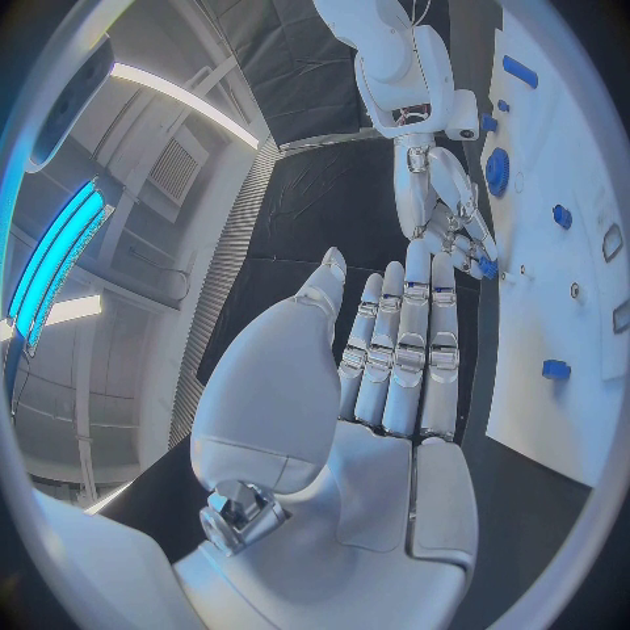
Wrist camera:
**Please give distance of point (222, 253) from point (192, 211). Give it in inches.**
~24 in

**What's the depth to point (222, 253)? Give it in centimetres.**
~128 cm

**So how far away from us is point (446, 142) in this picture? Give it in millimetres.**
~649 mm

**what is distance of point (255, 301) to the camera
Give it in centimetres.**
~99 cm

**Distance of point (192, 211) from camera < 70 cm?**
nope

